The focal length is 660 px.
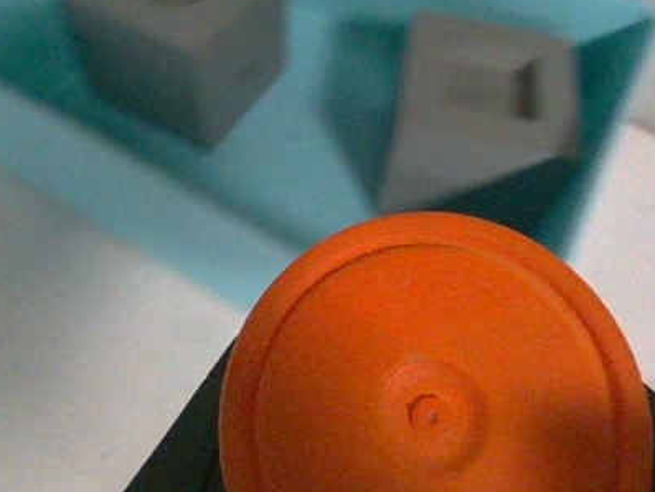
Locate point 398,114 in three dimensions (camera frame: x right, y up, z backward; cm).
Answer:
(3.6, 6.7, -33.0)

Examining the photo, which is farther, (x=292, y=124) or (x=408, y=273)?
(x=292, y=124)

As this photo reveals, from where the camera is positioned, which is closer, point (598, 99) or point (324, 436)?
point (324, 436)

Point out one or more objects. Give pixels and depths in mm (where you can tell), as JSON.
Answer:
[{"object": "orange cylinder", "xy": [438, 426], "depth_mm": 73}, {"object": "blue box", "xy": [94, 175]}]

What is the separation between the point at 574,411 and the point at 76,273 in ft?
1.03

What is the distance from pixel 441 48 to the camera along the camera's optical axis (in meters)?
0.34

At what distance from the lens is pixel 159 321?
336 millimetres

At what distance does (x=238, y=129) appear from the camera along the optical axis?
40.0 centimetres

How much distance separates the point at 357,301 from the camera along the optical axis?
0.08 meters

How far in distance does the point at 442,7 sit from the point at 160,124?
191 mm

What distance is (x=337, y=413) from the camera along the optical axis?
0.240 feet

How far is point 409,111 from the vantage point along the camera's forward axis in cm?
31.7

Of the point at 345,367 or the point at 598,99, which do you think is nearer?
the point at 345,367

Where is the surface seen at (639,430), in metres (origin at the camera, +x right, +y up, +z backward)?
(0.035, -0.021, -0.075)

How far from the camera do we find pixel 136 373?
1.051 ft

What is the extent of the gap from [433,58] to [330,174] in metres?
0.09

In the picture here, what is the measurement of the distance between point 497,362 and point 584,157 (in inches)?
10.33

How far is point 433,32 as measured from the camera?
34.6cm
